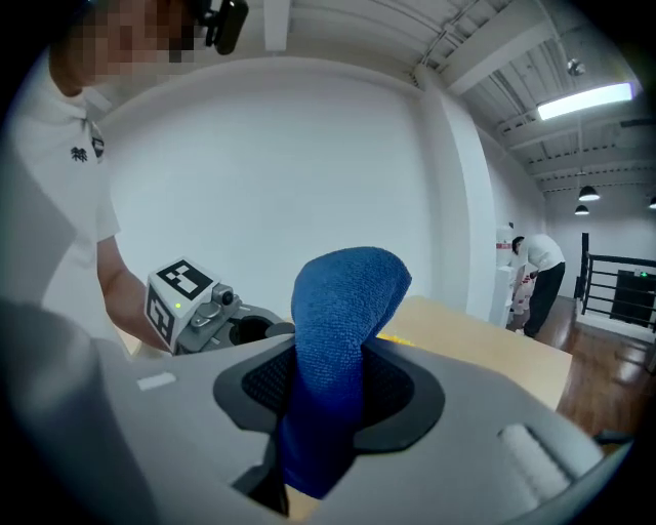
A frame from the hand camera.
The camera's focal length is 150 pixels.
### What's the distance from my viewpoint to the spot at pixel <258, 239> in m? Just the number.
0.821

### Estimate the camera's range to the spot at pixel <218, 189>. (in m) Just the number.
0.737

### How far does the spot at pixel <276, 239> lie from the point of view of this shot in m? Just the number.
0.843

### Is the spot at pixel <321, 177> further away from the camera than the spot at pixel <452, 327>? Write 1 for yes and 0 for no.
1

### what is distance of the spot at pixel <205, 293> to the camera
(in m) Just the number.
0.154

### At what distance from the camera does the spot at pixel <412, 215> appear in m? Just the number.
1.042

